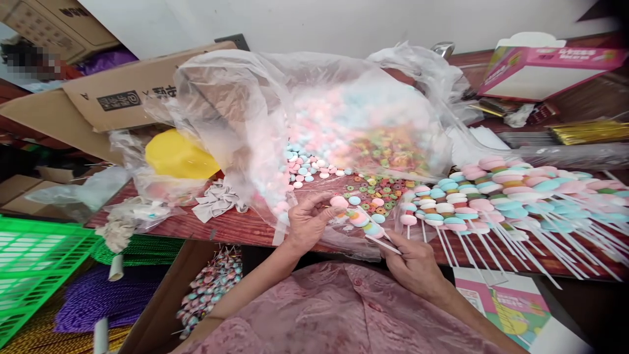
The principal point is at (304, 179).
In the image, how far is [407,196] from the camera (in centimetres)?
33.6

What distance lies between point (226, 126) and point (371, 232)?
0.36 meters

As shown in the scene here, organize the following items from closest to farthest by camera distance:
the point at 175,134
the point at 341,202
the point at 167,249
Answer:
1. the point at 341,202
2. the point at 175,134
3. the point at 167,249

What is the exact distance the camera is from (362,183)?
0.40m

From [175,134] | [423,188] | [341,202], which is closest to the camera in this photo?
[341,202]

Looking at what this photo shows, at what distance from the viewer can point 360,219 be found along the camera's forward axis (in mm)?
252

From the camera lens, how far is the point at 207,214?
1.354 feet

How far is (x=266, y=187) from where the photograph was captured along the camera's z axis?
0.36 metres

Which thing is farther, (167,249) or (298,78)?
(167,249)

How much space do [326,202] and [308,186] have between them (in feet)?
0.47

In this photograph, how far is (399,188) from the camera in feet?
1.16

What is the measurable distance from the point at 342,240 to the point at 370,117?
0.42 metres

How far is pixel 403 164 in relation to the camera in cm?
35.3

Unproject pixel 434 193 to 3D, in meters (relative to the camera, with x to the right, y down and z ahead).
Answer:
(0.264, 0.039, 0.314)

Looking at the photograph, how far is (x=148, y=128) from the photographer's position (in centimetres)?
53.2

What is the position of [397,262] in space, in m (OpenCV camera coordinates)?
(0.131, 0.156, 0.218)

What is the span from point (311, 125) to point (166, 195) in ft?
1.55

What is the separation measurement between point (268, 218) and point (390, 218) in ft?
0.89

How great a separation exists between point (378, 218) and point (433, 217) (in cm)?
9.5

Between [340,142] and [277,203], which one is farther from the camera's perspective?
[340,142]

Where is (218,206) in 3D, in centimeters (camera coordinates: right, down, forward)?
(-23.5, 9.9, 41.7)

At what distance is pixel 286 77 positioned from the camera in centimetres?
35.4
